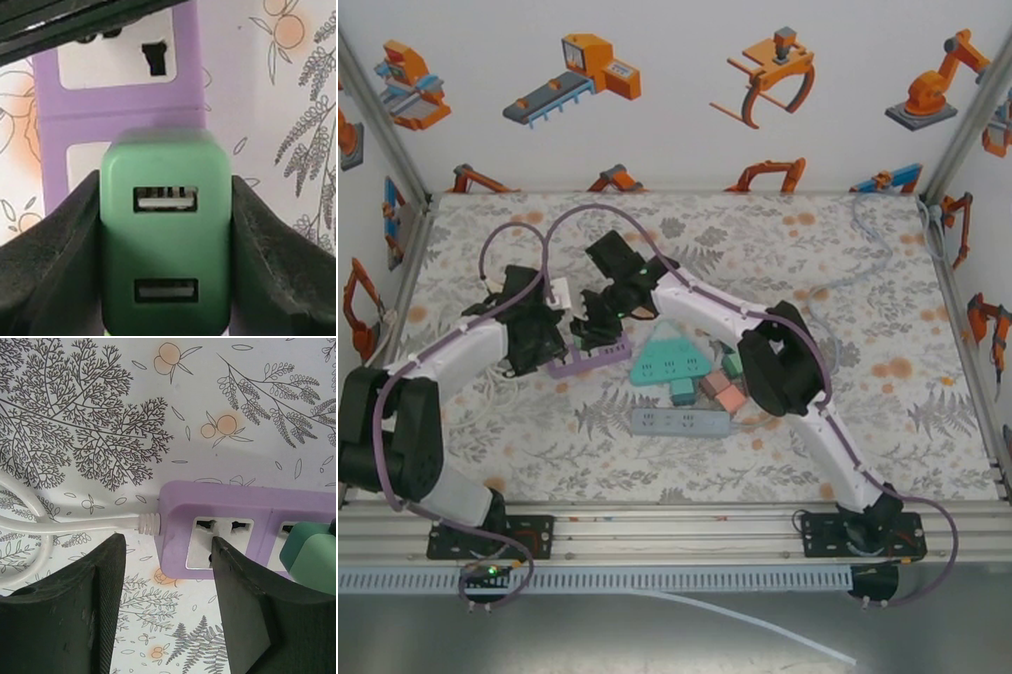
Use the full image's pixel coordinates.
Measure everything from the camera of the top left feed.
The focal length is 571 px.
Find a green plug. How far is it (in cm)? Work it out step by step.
Position in the image: (162, 234)
Opposite edges: (102, 237), (229, 237)
Size in the image = 229 - 102 = 127 px
Actual size: about 2.6 cm
Depth = focal length * actual size / size in the image = 571 * 2.6 / 127 = 11.7 cm
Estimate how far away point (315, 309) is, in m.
0.066
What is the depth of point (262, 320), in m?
0.085
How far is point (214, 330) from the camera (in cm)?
11.6
